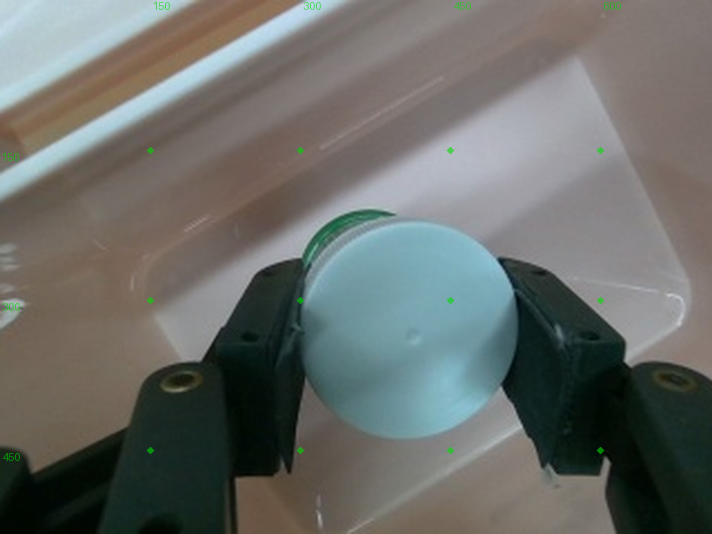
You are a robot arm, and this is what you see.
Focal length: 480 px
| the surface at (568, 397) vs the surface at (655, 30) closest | surface at (568, 397) |
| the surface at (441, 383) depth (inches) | 3.5 |
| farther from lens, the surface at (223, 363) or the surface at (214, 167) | surface at (214, 167) |
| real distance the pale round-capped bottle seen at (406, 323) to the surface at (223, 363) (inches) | 1.3 |
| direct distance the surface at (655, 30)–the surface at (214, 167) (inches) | 6.7 |
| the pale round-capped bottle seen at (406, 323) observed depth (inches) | 3.5 |
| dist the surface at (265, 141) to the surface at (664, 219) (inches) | 6.8 |
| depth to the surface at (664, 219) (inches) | 8.2 |
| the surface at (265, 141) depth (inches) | 7.4 |
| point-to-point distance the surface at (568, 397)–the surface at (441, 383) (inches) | 0.9 |
